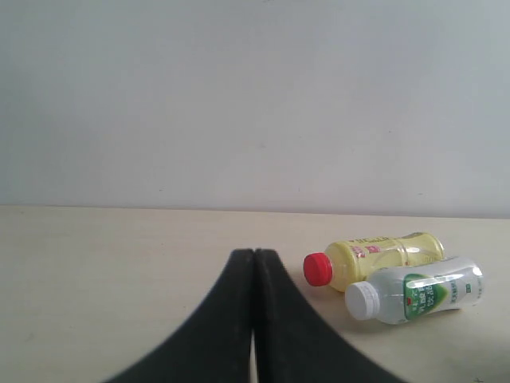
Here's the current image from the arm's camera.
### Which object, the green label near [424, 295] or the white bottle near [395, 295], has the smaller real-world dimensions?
green label

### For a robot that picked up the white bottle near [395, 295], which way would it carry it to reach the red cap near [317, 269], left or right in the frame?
left

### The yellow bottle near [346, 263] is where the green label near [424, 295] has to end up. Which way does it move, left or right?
left

